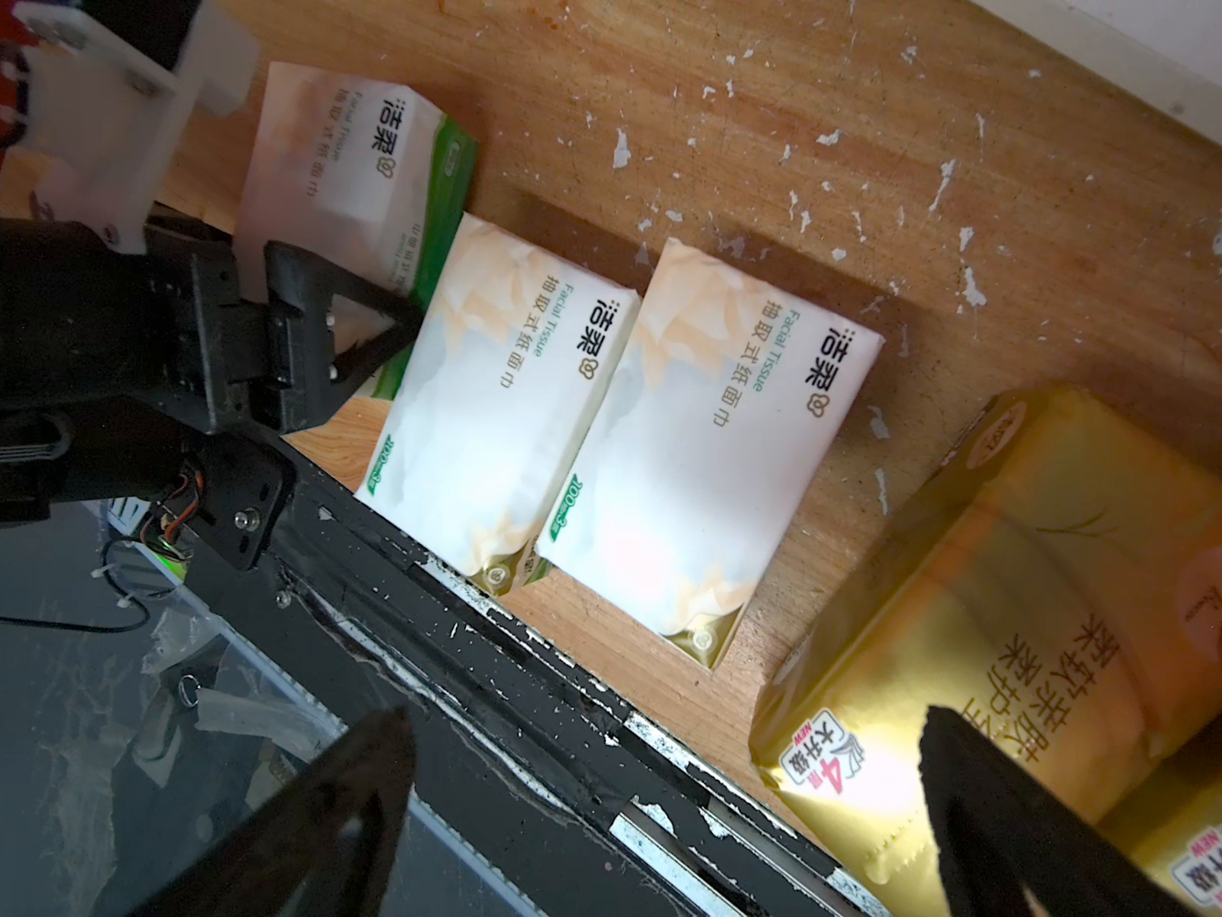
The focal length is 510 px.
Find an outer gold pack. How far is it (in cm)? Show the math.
Location: (1078, 597)
Edges: (818, 836), (1202, 470)
Size in the image = √((1202 − 818)² + (836 − 470)²) = 530 px
Real size ≈ 14.9 cm
Depth = focal length × real size ÷ size in the image = 510 × 14.9 ÷ 530 = 14.3 cm
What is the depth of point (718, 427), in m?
0.193
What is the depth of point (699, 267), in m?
0.196
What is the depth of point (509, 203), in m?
0.282
